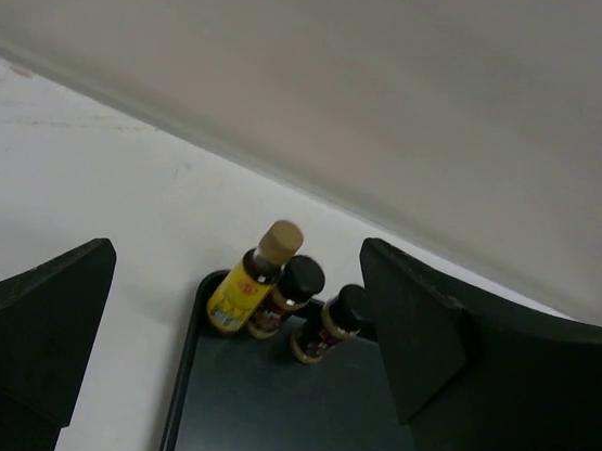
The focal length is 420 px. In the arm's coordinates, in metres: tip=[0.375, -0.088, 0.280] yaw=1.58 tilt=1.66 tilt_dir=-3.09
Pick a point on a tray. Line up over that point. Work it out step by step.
Tray: pixel (246, 400)
Going straight down, the gripper lands at: (95, 445)
Gap right in the image ≈ 0.125 m
Gap up in the image ≈ 0.051 m
Image right, in the arm's axes = (cos(yaw), sin(yaw)) = (cos(1.58), sin(1.58)) = (-0.009, 1.000)
Image up, in the arm's axes = (-sin(yaw), cos(yaw)) = (-1.000, -0.009)
Move = gap right * image right + gap up * image up = 0.125 * (-0.009, 1.000) + 0.051 * (-1.000, -0.009) = (-0.052, 0.125) m
Goal = tip + move = (0.375, -0.088) + (-0.052, 0.125) = (0.323, 0.037) m
Length of the move = sqrt((-0.052)^2 + 0.125^2) = 0.135 m
Lined up before the move (within 0.02 m)? 0.135 >= 0.02, so no
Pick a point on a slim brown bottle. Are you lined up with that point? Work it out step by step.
Slim brown bottle: pixel (302, 281)
Going straight down, the gripper lands at: (95, 445)
Gap right in the image ≈ 0.129 m
Gap up in the image ≈ 0.118 m
Image right, in the arm's axes = (cos(yaw), sin(yaw)) = (cos(1.58), sin(1.58)) = (-0.009, 1.000)
Image up, in the arm's axes = (-sin(yaw), cos(yaw)) = (-1.000, -0.009)
Move = gap right * image right + gap up * image up = 0.129 * (-0.009, 1.000) + 0.118 * (-1.000, -0.009) = (-0.119, 0.128) m
Goal = tip + move = (0.375, -0.088) + (-0.119, 0.128) = (0.256, 0.040) m
Length of the move = sqrt((-0.119)^2 + 0.128^2) = 0.175 m
Lined up (within 0.02 m)? 0.175 >= 0.02, so no
